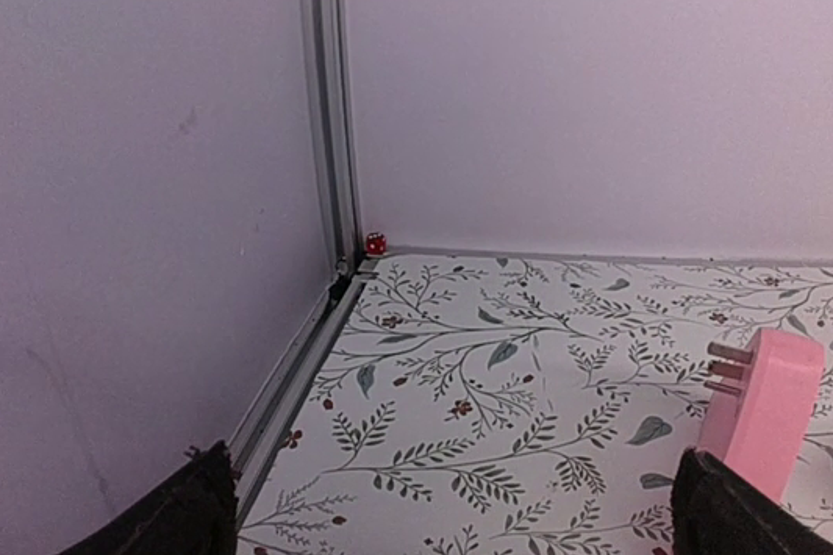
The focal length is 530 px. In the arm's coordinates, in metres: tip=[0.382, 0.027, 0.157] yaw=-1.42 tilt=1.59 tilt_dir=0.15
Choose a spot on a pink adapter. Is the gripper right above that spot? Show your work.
Pink adapter: pixel (758, 415)
Going straight down, the gripper lands: below the picture
Error right in the picture ≈ 0.118 m
Error up in the picture ≈ 0.064 m
Picture right, in the arm's axes = (cos(yaw), sin(yaw)) = (cos(-1.42), sin(-1.42)) = (0.150, -0.989)
Picture up, in the arm's axes = (-sin(yaw), cos(yaw)) = (0.989, 0.150)
Move = error right × picture right + error up × picture up = 0.118 × (0.150, -0.989) + 0.064 × (0.989, 0.150) = (0.081, -0.107) m
New position = tip + move = (0.382, 0.027) + (0.081, -0.107) = (0.463, -0.080) m
Distance to move = √(0.081² + (-0.107)²) = 0.134 m
Lined up (within 0.02 m)? 0.134 ≥ 0.02, so no
